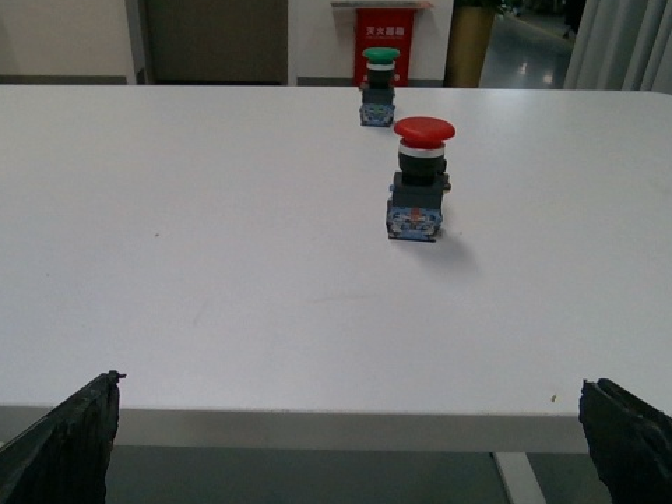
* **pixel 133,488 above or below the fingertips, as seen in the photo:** Below.
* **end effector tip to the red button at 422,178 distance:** 10.5 inches.
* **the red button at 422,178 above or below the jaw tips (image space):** Above.
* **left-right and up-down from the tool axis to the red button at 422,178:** 2.7 inches to the right, then 2.2 inches down.
